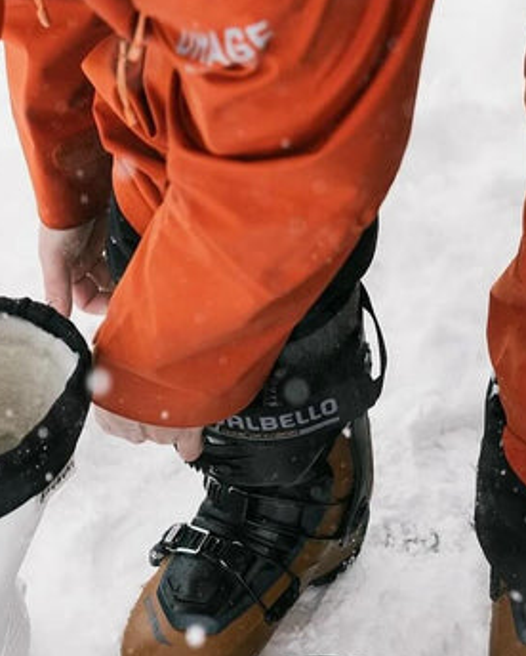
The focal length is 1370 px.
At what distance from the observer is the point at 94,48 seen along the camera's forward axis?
4.11ft

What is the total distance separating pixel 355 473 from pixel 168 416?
16.9 inches

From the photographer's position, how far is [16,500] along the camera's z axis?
114 cm

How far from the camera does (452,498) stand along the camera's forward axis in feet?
5.49

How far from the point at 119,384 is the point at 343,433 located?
0.44 metres

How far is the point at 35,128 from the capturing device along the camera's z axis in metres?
1.41

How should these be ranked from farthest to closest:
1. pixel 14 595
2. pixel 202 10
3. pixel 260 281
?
pixel 14 595 → pixel 260 281 → pixel 202 10

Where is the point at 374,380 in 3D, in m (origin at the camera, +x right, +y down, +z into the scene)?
(0.11, 0.05, 1.43)

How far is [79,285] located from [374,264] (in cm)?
47

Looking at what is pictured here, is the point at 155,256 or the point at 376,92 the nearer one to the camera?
the point at 376,92

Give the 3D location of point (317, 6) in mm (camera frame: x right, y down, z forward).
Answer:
(32, -191, 808)

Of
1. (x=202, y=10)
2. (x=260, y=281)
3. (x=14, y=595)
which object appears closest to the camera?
(x=202, y=10)

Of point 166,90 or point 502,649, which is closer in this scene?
point 166,90

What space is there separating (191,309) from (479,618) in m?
0.68

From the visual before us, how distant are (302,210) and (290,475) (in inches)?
22.4

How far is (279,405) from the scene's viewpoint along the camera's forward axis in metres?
1.35

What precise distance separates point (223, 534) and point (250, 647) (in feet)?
0.40

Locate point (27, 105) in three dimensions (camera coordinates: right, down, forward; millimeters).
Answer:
(-242, -229, 1390)

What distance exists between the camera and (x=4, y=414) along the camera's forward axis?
51.5 inches

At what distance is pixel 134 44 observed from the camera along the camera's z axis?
989mm

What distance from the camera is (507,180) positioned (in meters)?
1.95

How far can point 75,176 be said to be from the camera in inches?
58.3

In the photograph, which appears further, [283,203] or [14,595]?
[14,595]
